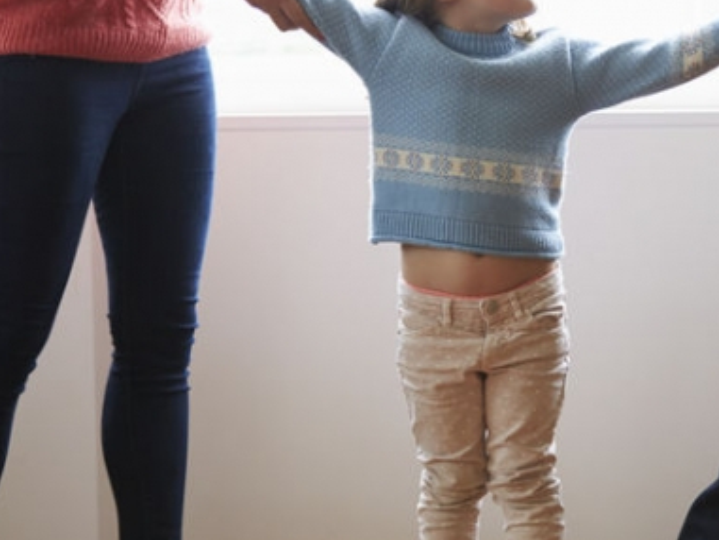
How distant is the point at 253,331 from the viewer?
2.74 metres

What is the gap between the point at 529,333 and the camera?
2.26 m

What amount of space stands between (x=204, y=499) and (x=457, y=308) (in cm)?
69

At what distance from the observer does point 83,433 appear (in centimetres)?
276

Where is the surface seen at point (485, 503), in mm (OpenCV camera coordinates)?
(198, 366, 2688)

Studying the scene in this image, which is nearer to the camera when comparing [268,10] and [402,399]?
[268,10]

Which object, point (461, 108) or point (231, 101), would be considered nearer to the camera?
point (461, 108)

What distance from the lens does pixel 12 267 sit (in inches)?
89.0

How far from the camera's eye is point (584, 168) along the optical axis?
266 centimetres

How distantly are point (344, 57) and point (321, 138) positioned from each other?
1.31 feet

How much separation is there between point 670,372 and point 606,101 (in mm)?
561

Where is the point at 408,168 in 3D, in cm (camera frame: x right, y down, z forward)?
(6, -13, 227)

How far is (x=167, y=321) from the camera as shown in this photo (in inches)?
93.3

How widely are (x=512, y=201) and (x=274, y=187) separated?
574mm

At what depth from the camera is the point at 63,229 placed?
2266 mm

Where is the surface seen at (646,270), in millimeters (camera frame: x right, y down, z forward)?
(447, 1, 2657)

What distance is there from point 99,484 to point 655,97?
3.63 ft

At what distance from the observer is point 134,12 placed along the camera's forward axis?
7.45 ft

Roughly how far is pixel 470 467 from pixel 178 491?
0.42m

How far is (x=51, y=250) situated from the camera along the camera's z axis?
7.44 ft

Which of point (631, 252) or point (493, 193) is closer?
point (493, 193)
